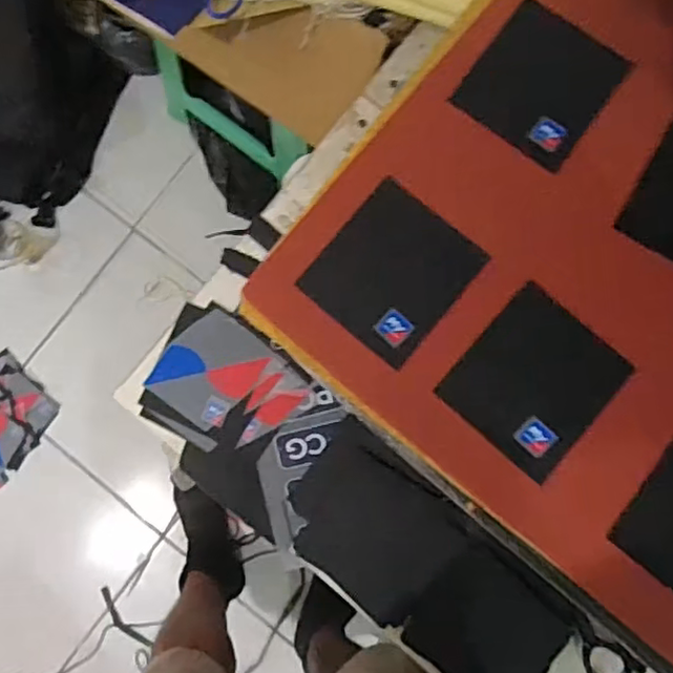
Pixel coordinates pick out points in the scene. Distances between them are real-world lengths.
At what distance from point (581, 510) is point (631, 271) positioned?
16.0cm

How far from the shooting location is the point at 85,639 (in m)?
1.14

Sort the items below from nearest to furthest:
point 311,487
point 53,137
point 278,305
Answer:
point 278,305 → point 311,487 → point 53,137

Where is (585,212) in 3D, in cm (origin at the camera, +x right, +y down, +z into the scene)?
(16.6, -8.4, 45.6)

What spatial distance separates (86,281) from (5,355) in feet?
0.67

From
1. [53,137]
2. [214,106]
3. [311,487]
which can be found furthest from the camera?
[53,137]

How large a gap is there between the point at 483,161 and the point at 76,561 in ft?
3.44

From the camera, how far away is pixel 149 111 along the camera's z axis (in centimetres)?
120.8

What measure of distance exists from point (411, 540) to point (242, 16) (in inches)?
19.29

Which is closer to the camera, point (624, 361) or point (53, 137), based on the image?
point (624, 361)

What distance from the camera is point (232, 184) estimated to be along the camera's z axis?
1149 mm

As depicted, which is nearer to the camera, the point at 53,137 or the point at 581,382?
the point at 581,382

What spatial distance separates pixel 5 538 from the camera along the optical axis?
116.0cm

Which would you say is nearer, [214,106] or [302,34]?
[302,34]

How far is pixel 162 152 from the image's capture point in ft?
3.95

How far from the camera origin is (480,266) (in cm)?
45.8

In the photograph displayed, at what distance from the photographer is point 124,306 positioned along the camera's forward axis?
120.0 cm

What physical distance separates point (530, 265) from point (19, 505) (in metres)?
1.06

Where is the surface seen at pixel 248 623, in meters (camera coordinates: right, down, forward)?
(-0.156, 0.495, 1.160)

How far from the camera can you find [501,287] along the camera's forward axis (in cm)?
45.7

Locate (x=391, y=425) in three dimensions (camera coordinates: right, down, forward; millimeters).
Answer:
(35, 59, 446)

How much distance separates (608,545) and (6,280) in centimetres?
108.4

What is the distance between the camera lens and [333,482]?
0.58m
